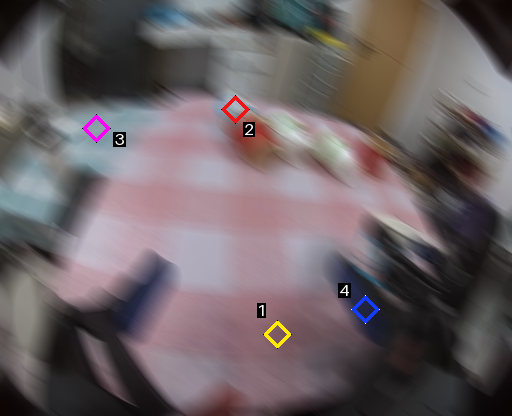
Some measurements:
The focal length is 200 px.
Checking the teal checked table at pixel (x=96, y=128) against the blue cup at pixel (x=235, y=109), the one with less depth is the blue cup.
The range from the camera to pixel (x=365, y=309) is 6.9 centimeters.
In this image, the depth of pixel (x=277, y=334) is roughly 16.9 centimeters.
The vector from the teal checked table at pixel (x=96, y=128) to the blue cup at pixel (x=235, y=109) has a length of 54.4 centimeters.
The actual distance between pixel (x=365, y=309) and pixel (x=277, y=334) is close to 13.5 centimeters.
